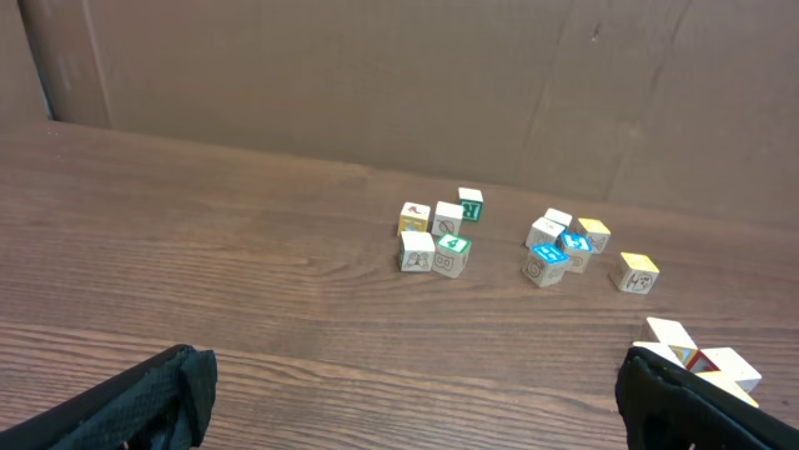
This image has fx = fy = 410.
What distance is the yellow-faced cube near (633, 274) from the camera at (inches)? No need to be exact. Digits only.
Answer:
16
Say which is more distant from the camera: the white cube near (417, 250) or the teal-marked cube near (470, 195).
Answer:
teal-marked cube
